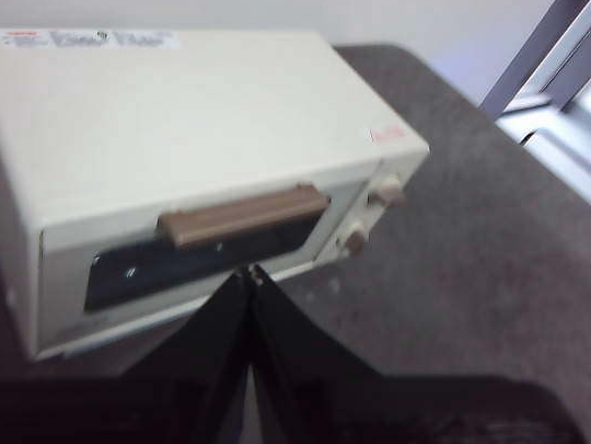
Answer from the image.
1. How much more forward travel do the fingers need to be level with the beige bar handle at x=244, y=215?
22.2cm.
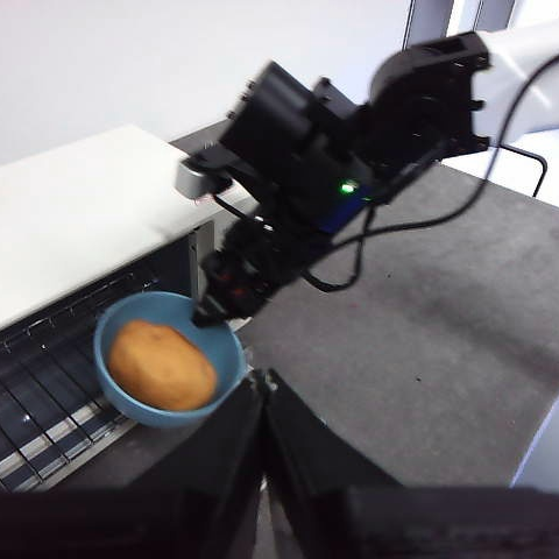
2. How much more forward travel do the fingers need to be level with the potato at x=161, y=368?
29.1cm.
